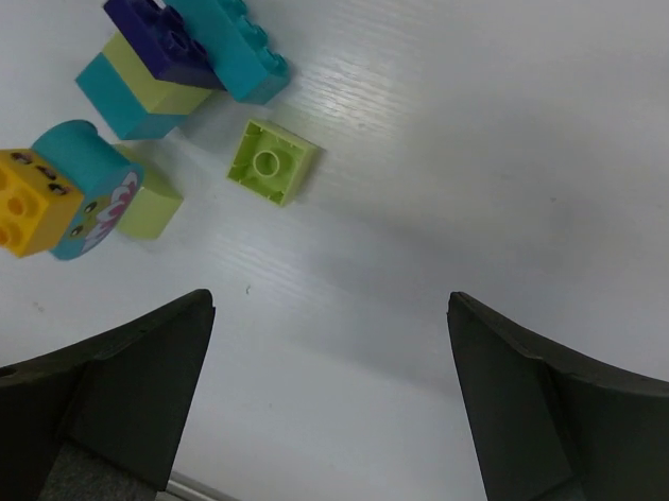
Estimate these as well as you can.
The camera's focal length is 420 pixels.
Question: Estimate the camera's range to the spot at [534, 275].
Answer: Estimated at 209 millimeters.

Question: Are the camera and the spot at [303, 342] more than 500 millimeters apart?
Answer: No

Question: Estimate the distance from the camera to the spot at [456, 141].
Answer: I'd estimate 199 millimeters.

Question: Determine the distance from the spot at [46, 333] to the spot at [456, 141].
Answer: Around 288 millimeters.

